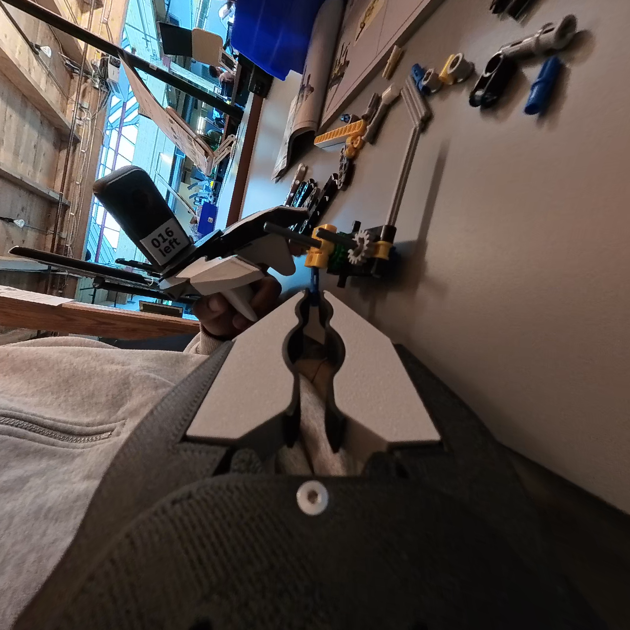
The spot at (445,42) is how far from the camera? That's 134 mm.
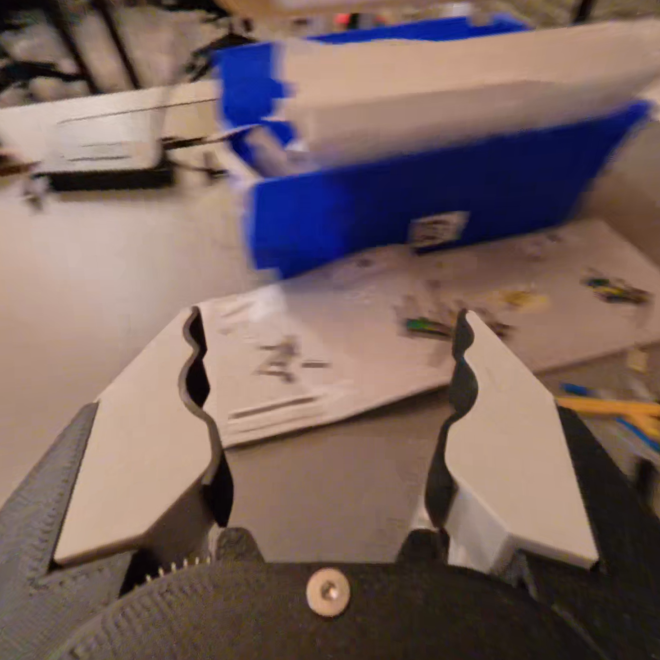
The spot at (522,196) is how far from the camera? That's 288 mm.
